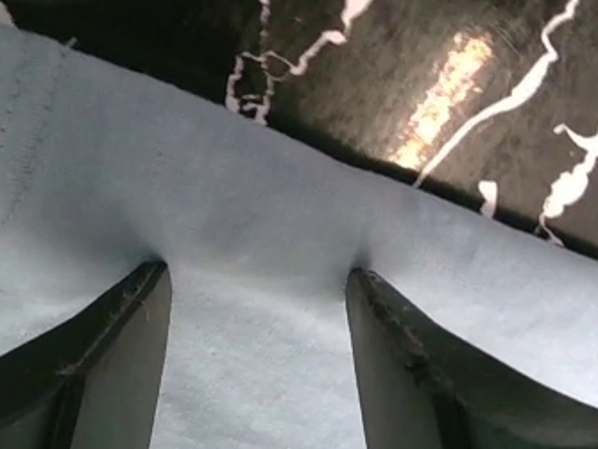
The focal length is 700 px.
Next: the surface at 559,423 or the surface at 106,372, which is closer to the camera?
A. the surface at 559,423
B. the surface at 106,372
A
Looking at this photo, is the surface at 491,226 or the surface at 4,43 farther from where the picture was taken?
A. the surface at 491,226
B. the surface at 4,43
A
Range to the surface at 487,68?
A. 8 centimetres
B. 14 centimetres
B
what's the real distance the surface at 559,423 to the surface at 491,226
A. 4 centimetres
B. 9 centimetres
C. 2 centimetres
B
